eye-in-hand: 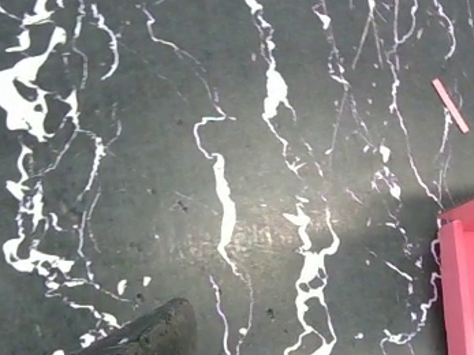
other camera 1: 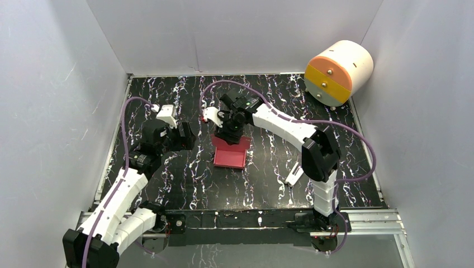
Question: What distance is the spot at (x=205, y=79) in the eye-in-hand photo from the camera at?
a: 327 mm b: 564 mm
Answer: a: 327 mm

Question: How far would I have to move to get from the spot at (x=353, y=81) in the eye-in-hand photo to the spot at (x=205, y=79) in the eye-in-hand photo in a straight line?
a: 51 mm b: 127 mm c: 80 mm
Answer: c: 80 mm

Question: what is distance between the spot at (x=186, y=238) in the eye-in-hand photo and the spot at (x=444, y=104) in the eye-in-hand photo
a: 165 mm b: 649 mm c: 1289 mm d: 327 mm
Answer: a: 165 mm

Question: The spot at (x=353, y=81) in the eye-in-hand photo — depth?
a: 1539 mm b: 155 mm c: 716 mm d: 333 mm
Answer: d: 333 mm

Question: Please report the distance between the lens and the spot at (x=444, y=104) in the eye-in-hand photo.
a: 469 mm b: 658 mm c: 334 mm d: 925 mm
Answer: c: 334 mm

